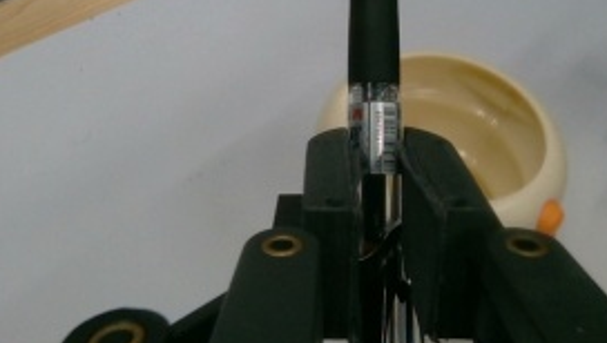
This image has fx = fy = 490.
Compared with the pen @ 373,43, is pixel 244,25 closer to the camera? Return a boolean.
False
how far away is pixel 88,65 from the camera in this shot
(in inches) A rough figure will do. Spell it out.
Thirteen inches.
Is pixel 228,121 less than 5 inches away from where the picture was taken? Return a boolean.
False
How far off is pixel 242,101 from whoever took this picture in inches? A rough figure will do. Spell it out.
Thirteen inches.
Between pixel 170,154 and pixel 559,157, which is at greater depth?
Pixel 170,154.
